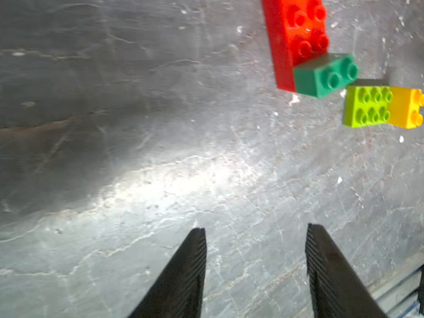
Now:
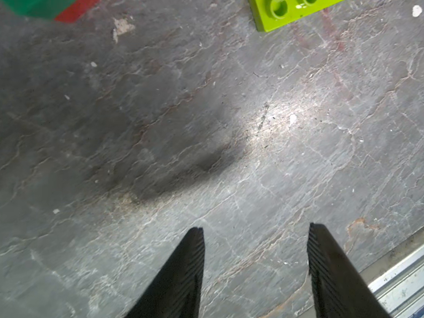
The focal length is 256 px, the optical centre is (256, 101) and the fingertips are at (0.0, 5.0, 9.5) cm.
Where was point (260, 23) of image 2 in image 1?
[349, 122]
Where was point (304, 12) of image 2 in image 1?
[369, 124]
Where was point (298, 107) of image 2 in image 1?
[344, 173]
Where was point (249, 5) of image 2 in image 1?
[344, 109]
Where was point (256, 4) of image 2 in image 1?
[352, 112]
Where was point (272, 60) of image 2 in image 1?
[342, 142]
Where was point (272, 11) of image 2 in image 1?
[361, 119]
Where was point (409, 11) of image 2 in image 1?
[398, 138]
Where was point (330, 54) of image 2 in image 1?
[364, 148]
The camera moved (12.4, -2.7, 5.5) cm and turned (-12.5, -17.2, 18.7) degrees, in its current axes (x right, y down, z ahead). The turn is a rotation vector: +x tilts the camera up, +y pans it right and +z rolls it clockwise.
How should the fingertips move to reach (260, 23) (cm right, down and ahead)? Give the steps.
Match in image 1: (349, 122)
Lens distortion: small
With the camera's turn undone = (349, 122) rotated by (12.5, 17.2, -18.7) degrees = (444, 13)
Parallax in x = 444 - 260 = 184 px
Pixels from centre = 444 - 256 = 188 px
Depth = (focal length × move right - pixels from centre × move ahead) / parallax = (256 × 12.4 - 188 × 5.5) / 184 = (3174.4 - 1034) / 184 = 2140.4 / 184 = 11.6 cm
Right of the camera ≈ 0.2 cm
Down from the camera ≈ -3.3 cm
Offset = (right, down, depth) - fingertips = (0.2, -3.3, 11.6) - (0.0, 5.0, 9.5) = (0.2, -8.3, 2.1) cm
Between the fingers? no
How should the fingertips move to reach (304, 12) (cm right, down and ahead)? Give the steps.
Match in image 1: (369, 124)
Lens distortion: small
With the camera's turn undone = (369, 124) rotated by (12.5, 17.2, -18.7) degrees = (473, 6)
Parallax in x = 473 - 304 = 169 px
Pixels from centre = 473 - 256 = 217 px
Depth = (focal length × move right - pixels from centre × move ahead) / parallax = (256 × 12.4 - 217 × 5.5) / 169 = (3174.4 - 1193.5) / 169 = 1980.9 / 169 = 11.7 cm
Right of the camera ≈ 2.2 cm
Down from the camera ≈ -3.8 cm
Offset = (right, down, depth) - fingertips = (2.2, -3.8, 11.7) - (0.0, 5.0, 9.5) = (2.2, -8.8, 2.2) cm
Between the fingers? no
